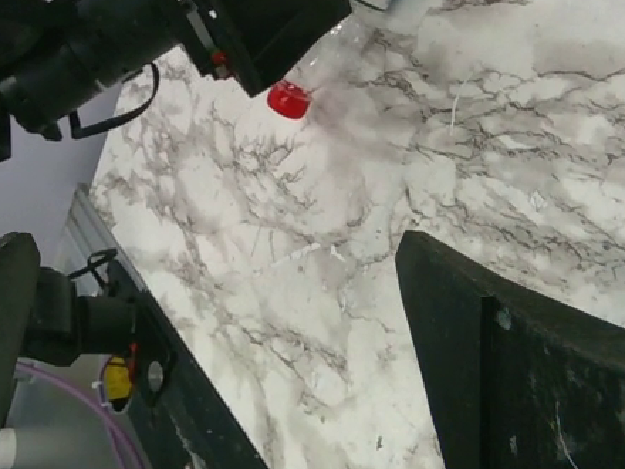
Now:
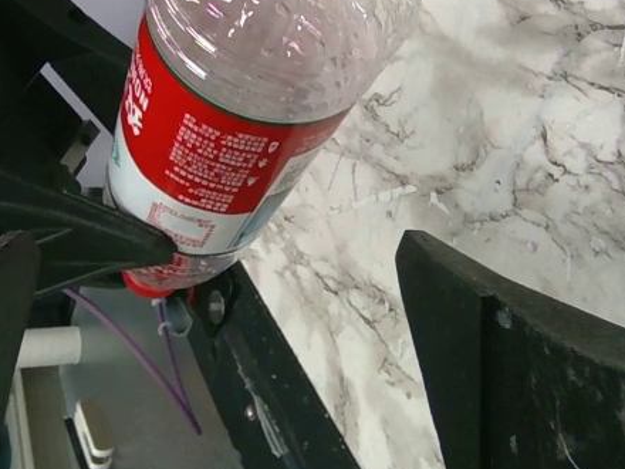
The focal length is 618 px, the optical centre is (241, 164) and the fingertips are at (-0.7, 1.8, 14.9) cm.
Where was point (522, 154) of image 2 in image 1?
[393, 207]
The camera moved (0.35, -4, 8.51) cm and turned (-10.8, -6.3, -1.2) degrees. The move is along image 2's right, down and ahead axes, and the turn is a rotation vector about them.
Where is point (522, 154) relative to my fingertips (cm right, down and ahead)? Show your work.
In image 1: (393, 207)
Lens distortion: small
Corrected for the turn = (393, 207) rotated by (10.8, 6.3, 1.2) degrees = (469, 93)
Parallax in y = 93 - 154 = -61 px
Pixels from centre = 93 - 164 = -71 px
Depth = (focal length × move down - pixels from centre × move ahead) / parallax = (618 × (-4) - (-71) × 8.51) / (-61) = (-2472 - (-604.21)) / (-61) = -1867.79 / (-61) = 30.6 cm
Right of the camera = (x - centre x) × depth / focal length = (522 - 241) × 30.6 / 618 = 13.9 cm
Down from the camera = (y - centre y) × depth / focal length = (154 - 164) × 30.6 / 618 = -0.5 cm
From the fingertips = (right, down, depth) - fingertips = (13.9, -0.5, 30.6) - (-0.7, 1.8, 14.9) = (14.6, -2.3, 15.7) cm
If I closed now, would that point be between the fingertips? no
